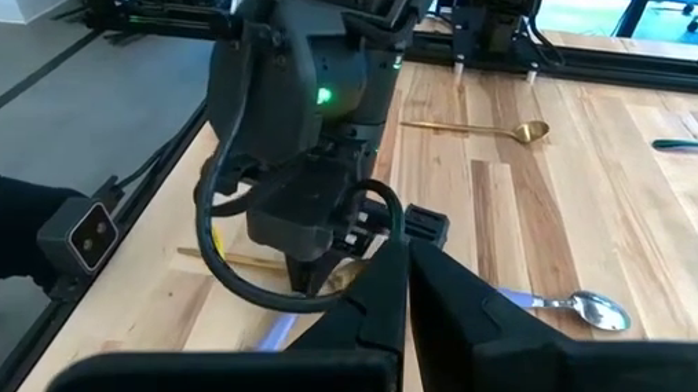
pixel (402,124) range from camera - 55.2 cm.
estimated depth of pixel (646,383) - 3.5 cm.
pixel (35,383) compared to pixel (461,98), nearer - Pixel (35,383).
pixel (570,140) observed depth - 54.0 cm.
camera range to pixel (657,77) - 64.2 cm.
